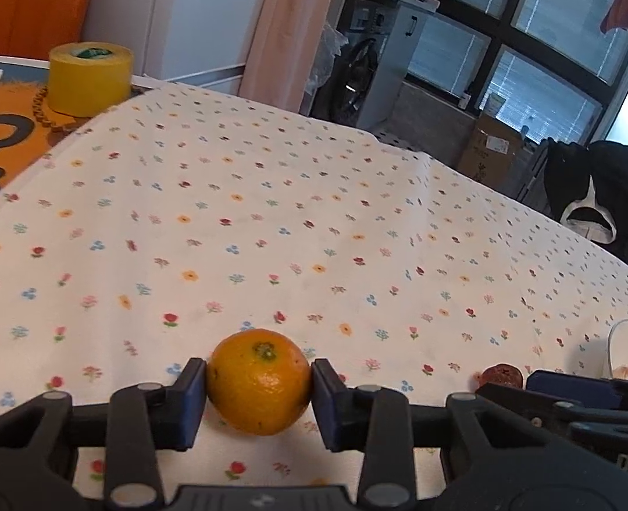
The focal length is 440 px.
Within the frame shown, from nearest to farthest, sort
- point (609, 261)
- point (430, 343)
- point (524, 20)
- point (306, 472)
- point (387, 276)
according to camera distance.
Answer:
point (306, 472) → point (430, 343) → point (387, 276) → point (609, 261) → point (524, 20)

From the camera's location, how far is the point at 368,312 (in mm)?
246

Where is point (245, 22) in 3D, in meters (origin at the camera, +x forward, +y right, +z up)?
(0.962, -0.156, 0.583)

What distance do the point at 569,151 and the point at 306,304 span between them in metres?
1.19

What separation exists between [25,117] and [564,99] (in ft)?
9.31

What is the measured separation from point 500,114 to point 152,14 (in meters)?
2.37

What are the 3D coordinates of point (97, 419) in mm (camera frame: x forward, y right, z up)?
(86, -49, -38)

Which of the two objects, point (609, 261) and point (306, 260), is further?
point (609, 261)

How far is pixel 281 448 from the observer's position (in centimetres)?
16.5

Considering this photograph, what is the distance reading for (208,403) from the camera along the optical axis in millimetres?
167

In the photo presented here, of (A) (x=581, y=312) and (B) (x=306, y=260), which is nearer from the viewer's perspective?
(B) (x=306, y=260)

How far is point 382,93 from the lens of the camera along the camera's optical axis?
7.600ft

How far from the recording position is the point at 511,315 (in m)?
0.29

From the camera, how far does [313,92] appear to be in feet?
4.87

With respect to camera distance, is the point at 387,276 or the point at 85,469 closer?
the point at 85,469

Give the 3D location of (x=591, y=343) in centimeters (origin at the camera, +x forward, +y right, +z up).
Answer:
(30.8, 23.8, -7.1)

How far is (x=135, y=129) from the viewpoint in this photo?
0.29 m

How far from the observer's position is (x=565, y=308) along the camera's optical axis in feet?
1.10

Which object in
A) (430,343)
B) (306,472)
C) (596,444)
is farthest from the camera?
(430,343)

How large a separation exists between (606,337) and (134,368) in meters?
0.38

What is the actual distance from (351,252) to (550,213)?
109.0 centimetres

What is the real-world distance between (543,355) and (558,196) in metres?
1.00

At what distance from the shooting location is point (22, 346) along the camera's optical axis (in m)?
0.15
